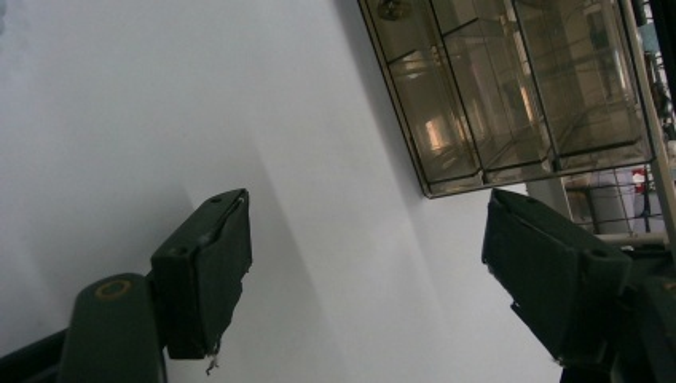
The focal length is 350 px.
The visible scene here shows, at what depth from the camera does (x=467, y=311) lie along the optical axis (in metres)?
0.225

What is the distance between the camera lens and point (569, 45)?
0.143m

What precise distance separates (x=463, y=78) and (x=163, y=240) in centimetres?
15.2

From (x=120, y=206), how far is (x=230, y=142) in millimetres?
42

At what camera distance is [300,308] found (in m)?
0.134

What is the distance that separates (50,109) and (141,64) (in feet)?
0.095

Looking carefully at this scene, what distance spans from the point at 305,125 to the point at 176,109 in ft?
0.180

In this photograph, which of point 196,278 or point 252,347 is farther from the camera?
point 252,347

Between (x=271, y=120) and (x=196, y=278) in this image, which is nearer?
(x=196, y=278)

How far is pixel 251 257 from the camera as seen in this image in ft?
0.314

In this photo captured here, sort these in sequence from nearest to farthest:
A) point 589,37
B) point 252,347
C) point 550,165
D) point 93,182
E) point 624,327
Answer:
point 624,327
point 93,182
point 252,347
point 589,37
point 550,165

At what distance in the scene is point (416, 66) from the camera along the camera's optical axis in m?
0.185

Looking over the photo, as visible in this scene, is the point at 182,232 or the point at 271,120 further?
the point at 271,120

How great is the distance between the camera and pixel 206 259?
6.8 centimetres

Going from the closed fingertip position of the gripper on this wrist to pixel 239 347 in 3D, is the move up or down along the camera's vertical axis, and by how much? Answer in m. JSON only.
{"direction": "down", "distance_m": 0.046}

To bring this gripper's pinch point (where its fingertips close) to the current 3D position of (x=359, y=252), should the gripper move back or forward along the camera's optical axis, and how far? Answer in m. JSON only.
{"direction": "forward", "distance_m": 0.050}

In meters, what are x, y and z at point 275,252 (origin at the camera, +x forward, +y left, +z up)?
(0.131, 0.024, -0.023)

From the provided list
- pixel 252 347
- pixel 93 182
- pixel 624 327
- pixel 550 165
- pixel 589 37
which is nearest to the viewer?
pixel 624 327

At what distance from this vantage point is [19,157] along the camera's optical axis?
8.5 centimetres

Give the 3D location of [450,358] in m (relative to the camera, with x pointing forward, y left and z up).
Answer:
(0.203, -0.066, -0.098)

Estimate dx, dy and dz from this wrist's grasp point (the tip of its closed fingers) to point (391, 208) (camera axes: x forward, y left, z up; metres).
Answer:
(0.073, -0.020, -0.003)

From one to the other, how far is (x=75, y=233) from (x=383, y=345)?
0.132m

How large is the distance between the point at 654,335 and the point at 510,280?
0.032 metres

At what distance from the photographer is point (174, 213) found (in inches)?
4.26

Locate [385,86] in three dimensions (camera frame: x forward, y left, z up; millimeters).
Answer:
(199, -27, 60)

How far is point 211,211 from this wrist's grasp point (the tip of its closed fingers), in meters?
0.050

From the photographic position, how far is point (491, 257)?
0.094 meters
